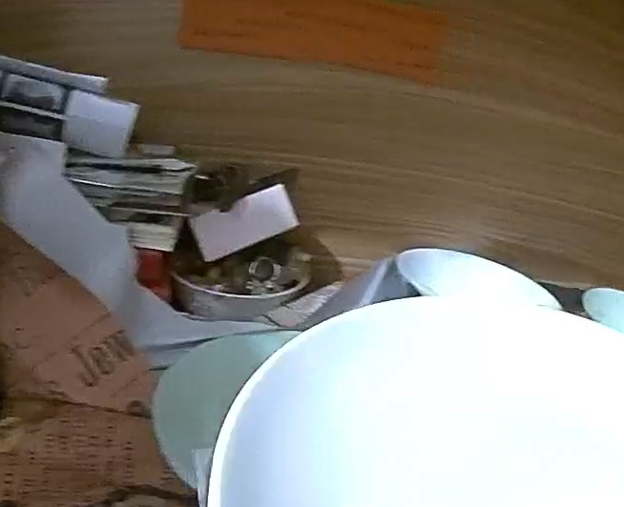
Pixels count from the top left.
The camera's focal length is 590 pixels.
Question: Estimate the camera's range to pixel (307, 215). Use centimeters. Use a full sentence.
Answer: The distance between the lens and pixel (307, 215) is 50.5 centimeters.

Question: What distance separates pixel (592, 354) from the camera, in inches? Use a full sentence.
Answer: In camera coordinates, pixel (592, 354) has a depth of 7.7 inches.

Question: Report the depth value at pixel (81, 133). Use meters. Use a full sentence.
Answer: Relative to the camera, pixel (81, 133) sits at a depth of 0.325 meters.

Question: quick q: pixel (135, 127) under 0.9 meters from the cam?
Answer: yes

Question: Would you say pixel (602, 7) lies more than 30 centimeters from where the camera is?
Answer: yes

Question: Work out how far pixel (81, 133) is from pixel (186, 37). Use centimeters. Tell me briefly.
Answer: Straight-line distance, pixel (81, 133) to pixel (186, 37): 15.0 centimeters.

